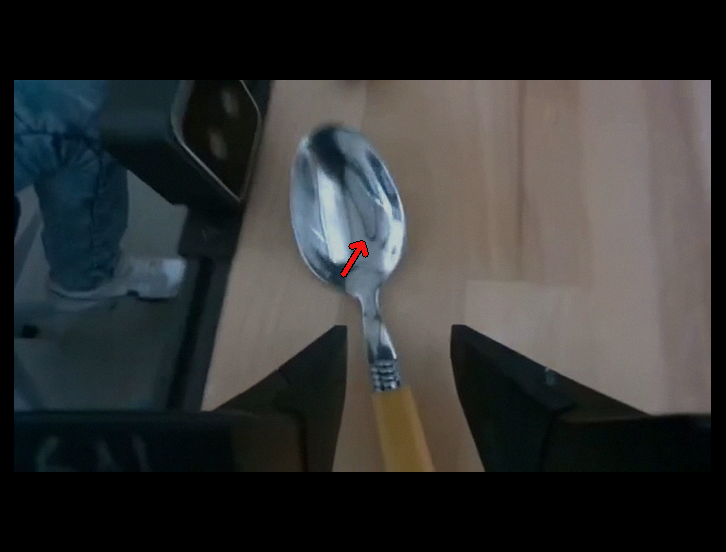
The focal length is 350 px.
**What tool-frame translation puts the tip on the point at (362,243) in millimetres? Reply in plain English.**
About 12 millimeters left, 21 millimeters up and 30 millimeters forward.

